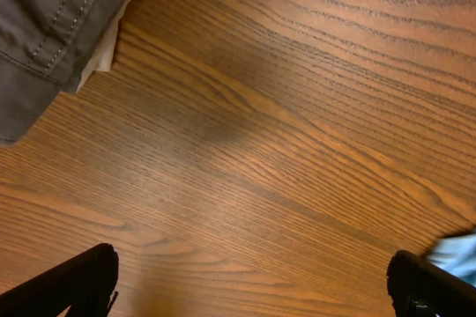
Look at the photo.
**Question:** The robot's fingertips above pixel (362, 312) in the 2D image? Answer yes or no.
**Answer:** yes

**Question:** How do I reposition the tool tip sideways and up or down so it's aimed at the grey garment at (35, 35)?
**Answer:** left by 3.6 inches and up by 2.6 inches

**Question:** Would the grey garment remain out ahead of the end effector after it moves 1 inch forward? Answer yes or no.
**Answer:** yes

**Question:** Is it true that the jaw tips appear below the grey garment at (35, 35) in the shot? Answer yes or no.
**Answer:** yes

